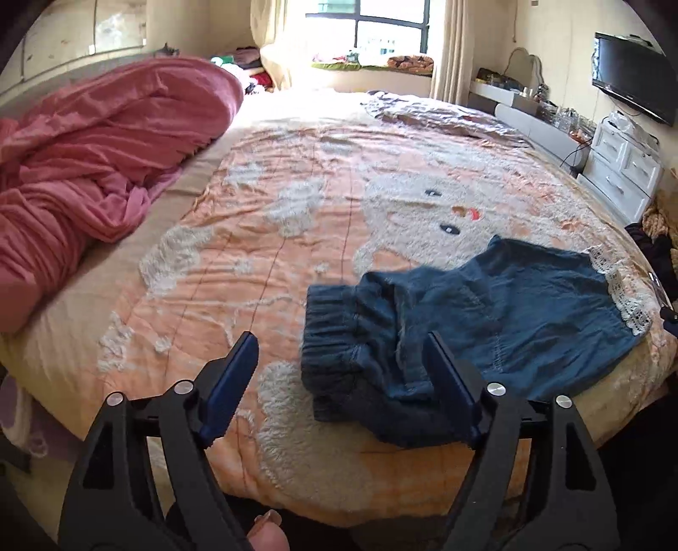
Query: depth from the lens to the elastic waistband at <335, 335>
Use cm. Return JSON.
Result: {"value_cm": 17}
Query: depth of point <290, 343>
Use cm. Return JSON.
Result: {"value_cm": 22}
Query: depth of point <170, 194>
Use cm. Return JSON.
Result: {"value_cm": 47}
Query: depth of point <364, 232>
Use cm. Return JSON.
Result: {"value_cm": 35}
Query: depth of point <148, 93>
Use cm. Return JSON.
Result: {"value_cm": 38}
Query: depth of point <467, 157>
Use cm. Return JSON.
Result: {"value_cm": 61}
